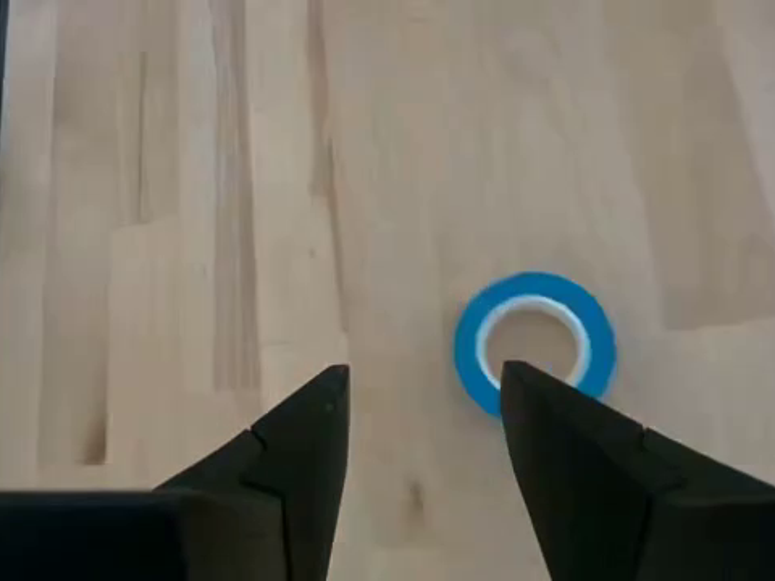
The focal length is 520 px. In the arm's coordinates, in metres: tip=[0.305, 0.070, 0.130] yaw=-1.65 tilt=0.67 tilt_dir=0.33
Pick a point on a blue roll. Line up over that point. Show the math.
Blue roll: pixel (535, 342)
Going straight down, the gripper lands at: (480, 402)
Error right in the image ≈ 0.022 m
Error up in the image ≈ 0.027 m
Image right, in the arm's axes = (cos(yaw), sin(yaw)) = (cos(-1.65), sin(-1.65)) = (-0.079, -0.997)
Image up, in the arm's axes = (-sin(yaw), cos(yaw)) = (0.997, -0.079)
Move = error right × image right + error up × image up = 0.022 × (-0.079, -0.997) + 0.027 × (0.997, -0.079) = (0.025, -0.024) m
Goal = tip + move = (0.305, 0.070) + (0.025, -0.024) = (0.330, 0.046) m
Distance to move = √(0.025² + (-0.024)²) = 0.035 m
Already lined up (within 0.02 m)? 0.035 ≥ 0.02, so no
